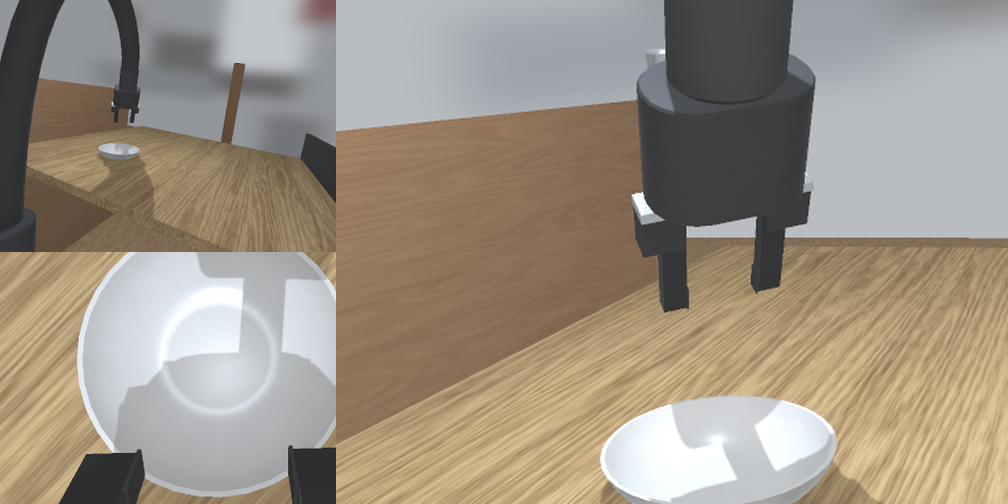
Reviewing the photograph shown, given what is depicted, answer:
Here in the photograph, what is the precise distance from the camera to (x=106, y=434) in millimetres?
238

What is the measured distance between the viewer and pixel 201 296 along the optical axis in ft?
0.857

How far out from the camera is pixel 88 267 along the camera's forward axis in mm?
276

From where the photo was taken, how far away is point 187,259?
0.249 metres

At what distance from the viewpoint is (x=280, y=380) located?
25.3 centimetres
